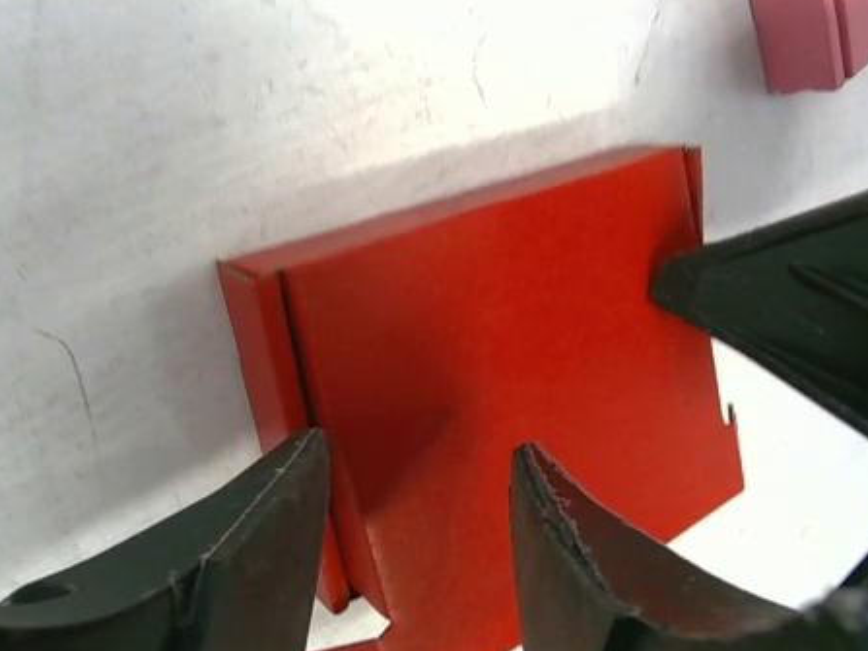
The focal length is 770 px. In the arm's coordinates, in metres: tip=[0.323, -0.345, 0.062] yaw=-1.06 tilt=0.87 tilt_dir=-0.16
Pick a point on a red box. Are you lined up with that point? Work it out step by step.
Red box: pixel (449, 333)
Spot straight below the gripper: (379, 434)
Gap right in the picture: about 0.020 m
Gap up in the picture: about 0.019 m
Picture right, in the arm's axes = (cos(yaw), sin(yaw)) = (cos(-1.06), sin(-1.06)) = (0.489, -0.872)
Picture up, in the arm's axes = (-sin(yaw), cos(yaw)) = (0.872, 0.489)
Move = gap right * picture right + gap up * picture up = 0.020 * (0.489, -0.872) + 0.019 * (0.872, 0.489) = (0.026, -0.008) m
Target = tip + move = (0.323, -0.345) + (0.026, -0.008) = (0.349, -0.353) m
Distance to move = sqrt(0.026^2 + (-0.008)^2) = 0.027 m
Lined up (within 0.02 m)? 0.027 >= 0.02, so no
